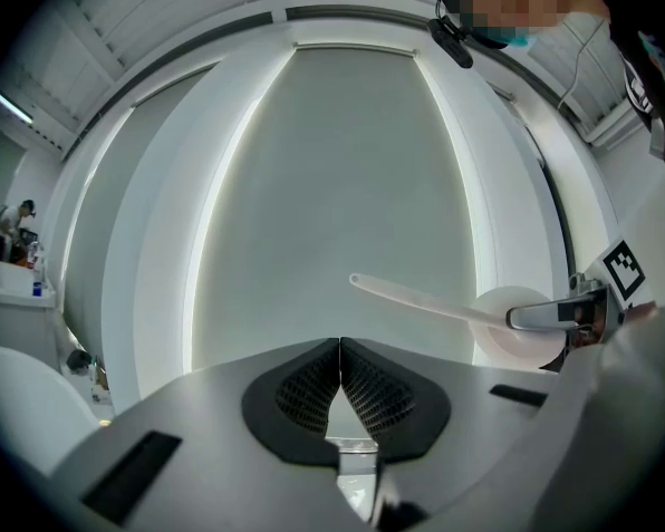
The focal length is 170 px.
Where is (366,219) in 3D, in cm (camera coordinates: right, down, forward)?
(8.9, -12.3, 42.5)

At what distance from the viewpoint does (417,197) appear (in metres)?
0.427

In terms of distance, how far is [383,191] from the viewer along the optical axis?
43.4 centimetres

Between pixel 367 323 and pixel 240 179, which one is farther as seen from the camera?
pixel 240 179

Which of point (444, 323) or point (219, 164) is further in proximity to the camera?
point (219, 164)

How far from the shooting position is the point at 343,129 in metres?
0.475

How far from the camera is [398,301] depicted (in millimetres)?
394

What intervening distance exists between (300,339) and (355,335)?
133 mm

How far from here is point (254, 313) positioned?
0.409 m

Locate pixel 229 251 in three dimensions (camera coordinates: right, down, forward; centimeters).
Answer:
(-28.9, -3.8, 43.3)

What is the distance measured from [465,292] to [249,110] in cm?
102.1

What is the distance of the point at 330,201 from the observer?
1.433ft

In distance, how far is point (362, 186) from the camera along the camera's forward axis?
43.9 centimetres

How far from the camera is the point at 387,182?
0.438 m

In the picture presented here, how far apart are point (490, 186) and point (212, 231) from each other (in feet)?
2.724

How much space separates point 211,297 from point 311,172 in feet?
1.512

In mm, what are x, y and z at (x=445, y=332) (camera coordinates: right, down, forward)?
(293, 179, 374)

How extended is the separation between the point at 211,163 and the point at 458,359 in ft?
3.078

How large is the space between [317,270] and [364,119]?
562mm

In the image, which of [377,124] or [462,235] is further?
[377,124]

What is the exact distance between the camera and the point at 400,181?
1.434 feet
